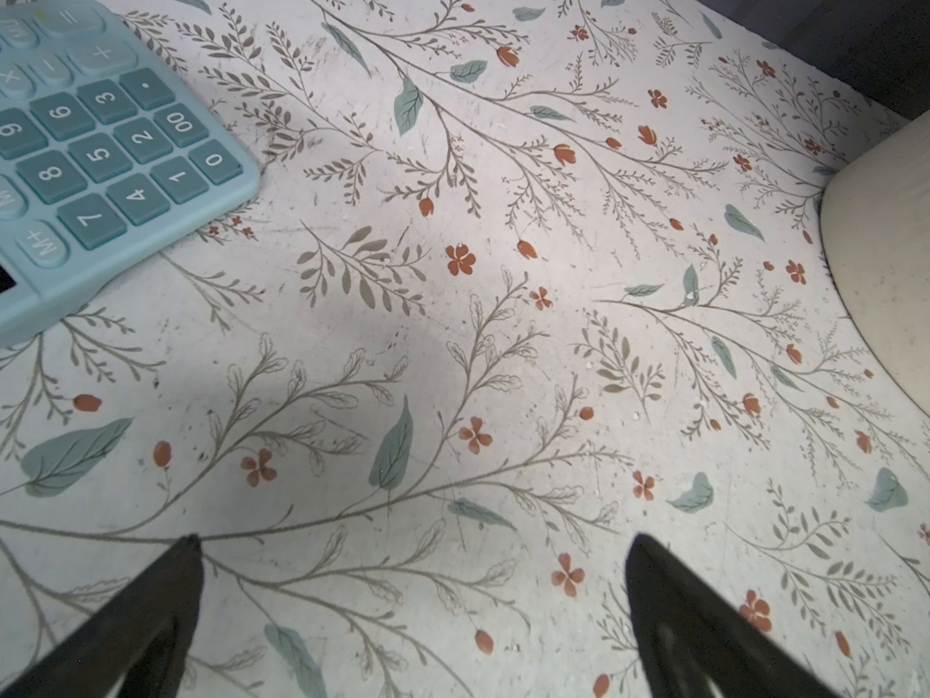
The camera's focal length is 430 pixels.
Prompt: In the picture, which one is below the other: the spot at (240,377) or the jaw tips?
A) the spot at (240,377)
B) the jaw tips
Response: B)

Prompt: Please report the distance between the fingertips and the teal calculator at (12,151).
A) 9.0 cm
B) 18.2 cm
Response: B)

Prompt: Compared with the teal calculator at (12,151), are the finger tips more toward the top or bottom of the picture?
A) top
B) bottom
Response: B)

